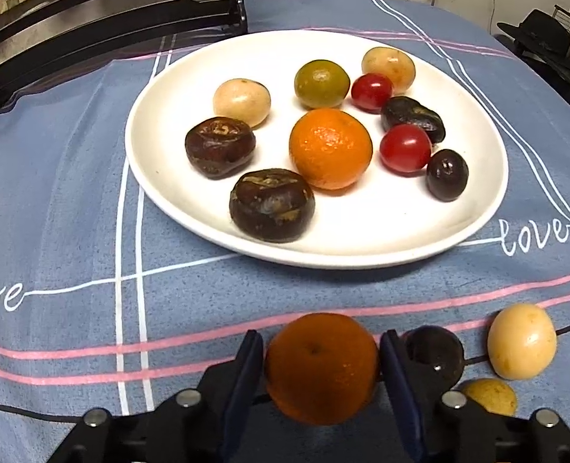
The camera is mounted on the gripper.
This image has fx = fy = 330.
Is the dark plum-like fruit located at (x=435, y=350) more in the foreground than the white plate located at (x=479, y=215)? (yes/no)
Answer: yes
Pick the farther one: the green citrus located at (x=321, y=84) or the mandarin orange located at (x=321, y=368).
Answer: the green citrus
What distance separates the surface at (x=477, y=255) from the camera?
Answer: about 16.7 centimeters
Could you tell me how far apart the dark plum-like fruit located at (x=435, y=350) and the green citrus located at (x=321, y=84) really are?
Answer: about 18.2 centimeters
Camera distance of the pale yellow round fruit located at (x=522, y=340)?
Answer: about 11.3 centimeters
